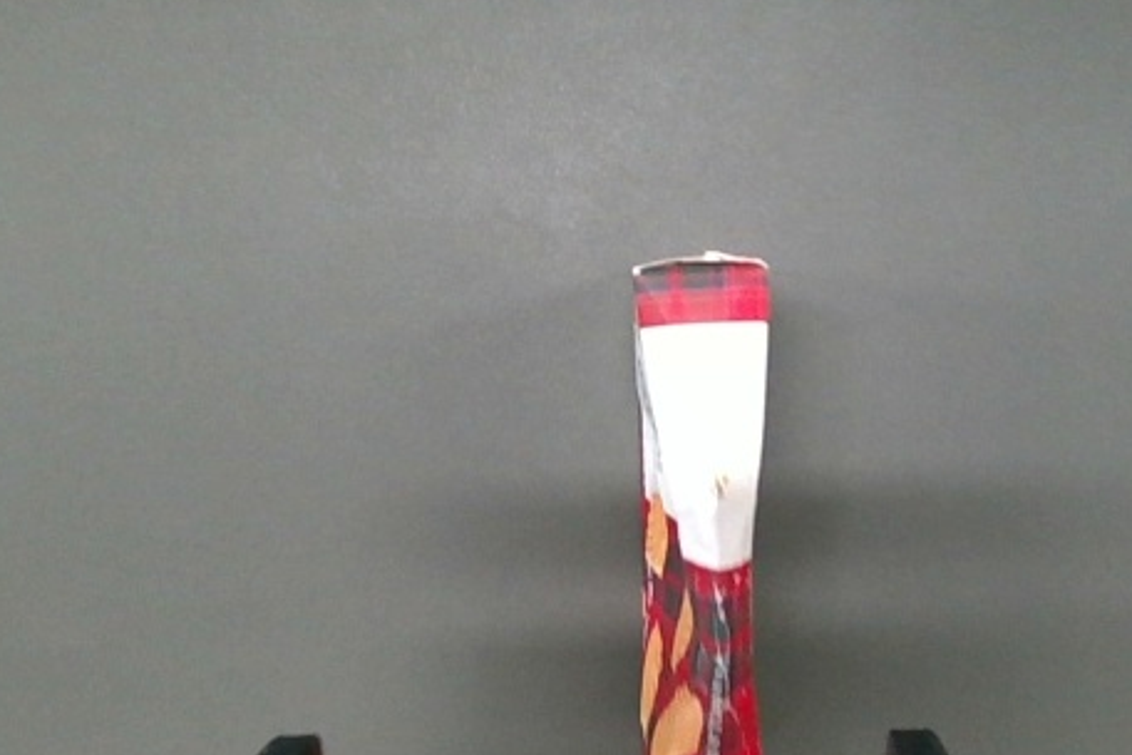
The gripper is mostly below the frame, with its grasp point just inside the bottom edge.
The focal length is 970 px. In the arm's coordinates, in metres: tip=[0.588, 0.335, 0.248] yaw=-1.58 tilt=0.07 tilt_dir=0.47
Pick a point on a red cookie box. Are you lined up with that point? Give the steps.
Red cookie box: at (706, 597)
Spot straight below the gripper: (647, 535)
Offset right in the picture ≈ 0.019 m
Offset up in the picture ≈ -0.014 m
Picture right, in the arm's axes = (cos(yaw), sin(yaw)) = (cos(-1.58), sin(-1.58)) = (-0.009, -1.000)
Picture up, in the arm's axes = (-sin(yaw), cos(yaw)) = (1.000, -0.009)
Move = offset right × picture right + offset up × picture up = 0.019 × (-0.009, -1.000) + (-0.014) × (1.000, -0.009) = (-0.014, -0.019) m
New position = tip + move = (0.588, 0.335) + (-0.014, -0.019) = (0.574, 0.316) m
Distance to move = √((-0.014)² + (-0.019)²) = 0.024 m
Lined up (within 0.02 m)? 0.024 ≥ 0.02, so no
